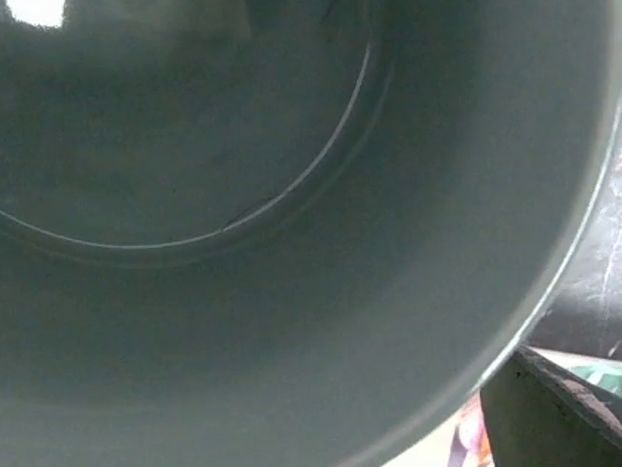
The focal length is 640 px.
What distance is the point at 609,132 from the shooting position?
0.067 m

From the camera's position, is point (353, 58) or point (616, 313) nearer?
point (353, 58)

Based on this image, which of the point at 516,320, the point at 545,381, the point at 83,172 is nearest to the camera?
the point at 516,320

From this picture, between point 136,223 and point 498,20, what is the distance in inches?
3.32

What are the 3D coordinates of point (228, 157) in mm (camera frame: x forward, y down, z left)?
(134, -16, 17)

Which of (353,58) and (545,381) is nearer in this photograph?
(545,381)

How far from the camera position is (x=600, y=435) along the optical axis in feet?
0.291

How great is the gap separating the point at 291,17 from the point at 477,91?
5.2 centimetres

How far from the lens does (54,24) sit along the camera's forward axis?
120 millimetres

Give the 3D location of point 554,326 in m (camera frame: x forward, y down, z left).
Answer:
(0.181, 0.027, -0.069)

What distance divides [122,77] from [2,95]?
0.023 m

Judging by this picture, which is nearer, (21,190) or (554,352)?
(21,190)

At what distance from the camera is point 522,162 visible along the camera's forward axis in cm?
7.4

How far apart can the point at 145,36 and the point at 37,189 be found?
0.123 ft

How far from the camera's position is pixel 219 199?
5.40 inches

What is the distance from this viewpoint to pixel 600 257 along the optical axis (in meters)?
0.173

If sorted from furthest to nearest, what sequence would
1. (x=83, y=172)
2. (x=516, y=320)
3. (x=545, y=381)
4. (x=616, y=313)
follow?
(x=616, y=313), (x=83, y=172), (x=545, y=381), (x=516, y=320)

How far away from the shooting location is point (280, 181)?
5.41 inches

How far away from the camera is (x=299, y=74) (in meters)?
0.130

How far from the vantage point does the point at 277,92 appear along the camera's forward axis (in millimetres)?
131

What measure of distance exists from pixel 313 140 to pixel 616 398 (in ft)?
0.245

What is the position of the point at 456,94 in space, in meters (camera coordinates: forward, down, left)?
(0.093, -0.020, -0.021)

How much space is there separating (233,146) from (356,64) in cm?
3.0
